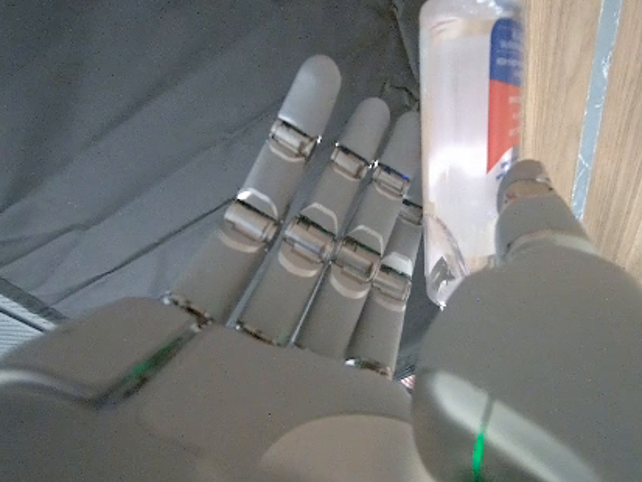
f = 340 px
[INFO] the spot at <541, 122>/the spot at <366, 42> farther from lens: The spot at <366, 42>
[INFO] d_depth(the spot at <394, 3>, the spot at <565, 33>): 16.9 cm
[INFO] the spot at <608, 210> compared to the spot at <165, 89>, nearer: The spot at <608, 210>
